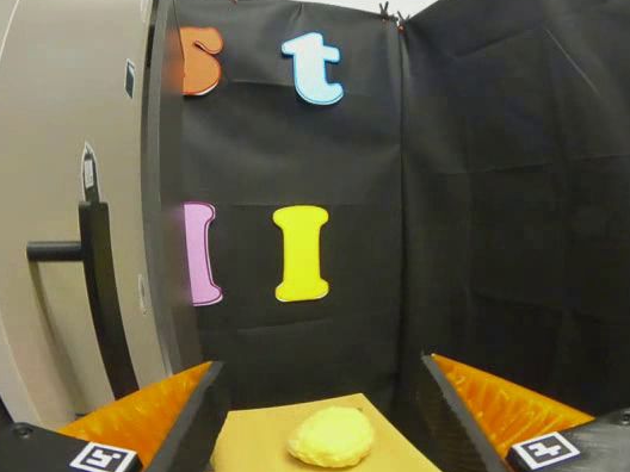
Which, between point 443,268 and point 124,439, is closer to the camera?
point 124,439

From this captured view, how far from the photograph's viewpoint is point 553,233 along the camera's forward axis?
0.772 m

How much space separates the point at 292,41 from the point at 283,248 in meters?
0.828

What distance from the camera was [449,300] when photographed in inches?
43.86

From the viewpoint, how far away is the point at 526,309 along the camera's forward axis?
33.06 inches

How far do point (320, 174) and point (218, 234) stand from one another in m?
0.395

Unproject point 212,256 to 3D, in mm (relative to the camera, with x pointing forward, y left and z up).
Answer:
(1152, 313, -78)

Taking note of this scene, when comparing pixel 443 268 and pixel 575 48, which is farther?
pixel 443 268

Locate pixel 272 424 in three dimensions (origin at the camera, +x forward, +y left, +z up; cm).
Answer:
(91.3, 11.1, -58.0)

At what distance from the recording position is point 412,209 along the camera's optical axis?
4.195 feet

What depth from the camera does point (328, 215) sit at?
49.23 inches

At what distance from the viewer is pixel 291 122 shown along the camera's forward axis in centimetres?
120.3

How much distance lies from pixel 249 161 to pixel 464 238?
2.323 ft

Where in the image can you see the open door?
[51, 147]

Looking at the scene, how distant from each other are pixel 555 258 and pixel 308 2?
1.316 m

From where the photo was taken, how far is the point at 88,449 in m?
0.072

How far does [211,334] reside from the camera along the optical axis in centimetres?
116.6

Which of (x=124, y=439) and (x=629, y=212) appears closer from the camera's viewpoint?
(x=124, y=439)
